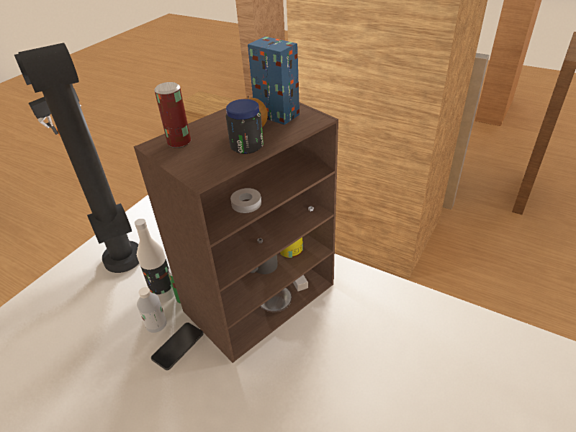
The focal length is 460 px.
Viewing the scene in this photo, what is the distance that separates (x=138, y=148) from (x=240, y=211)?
10.49 inches

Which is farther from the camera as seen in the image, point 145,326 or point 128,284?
point 128,284

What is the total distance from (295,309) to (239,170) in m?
0.592

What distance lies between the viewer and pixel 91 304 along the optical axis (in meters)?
1.436

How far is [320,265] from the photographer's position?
4.749 ft

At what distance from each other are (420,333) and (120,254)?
983 millimetres

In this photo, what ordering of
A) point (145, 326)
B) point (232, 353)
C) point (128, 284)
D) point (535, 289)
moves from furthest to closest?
point (535, 289), point (128, 284), point (145, 326), point (232, 353)

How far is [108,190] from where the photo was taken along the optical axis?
138.6cm

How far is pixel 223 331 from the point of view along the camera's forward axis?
117.5cm

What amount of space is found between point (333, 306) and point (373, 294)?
133 millimetres

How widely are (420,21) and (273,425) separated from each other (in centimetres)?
149.5

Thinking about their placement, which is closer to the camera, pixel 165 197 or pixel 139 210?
pixel 165 197

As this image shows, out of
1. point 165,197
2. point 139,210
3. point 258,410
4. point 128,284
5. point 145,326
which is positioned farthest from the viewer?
point 139,210

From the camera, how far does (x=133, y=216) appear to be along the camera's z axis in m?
1.768

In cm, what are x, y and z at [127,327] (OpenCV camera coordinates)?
(-47.9, 33.3, 135.9)

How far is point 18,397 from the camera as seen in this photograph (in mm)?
1200

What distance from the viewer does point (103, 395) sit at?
1.194 m

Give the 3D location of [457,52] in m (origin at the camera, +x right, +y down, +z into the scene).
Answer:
(0.687, -0.664, 1.849)

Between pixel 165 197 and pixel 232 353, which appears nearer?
pixel 165 197

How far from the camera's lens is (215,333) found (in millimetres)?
1238

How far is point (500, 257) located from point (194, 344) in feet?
6.626

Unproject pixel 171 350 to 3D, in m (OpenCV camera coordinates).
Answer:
(-0.327, 0.377, 1.282)

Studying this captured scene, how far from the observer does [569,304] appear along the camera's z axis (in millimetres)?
2364
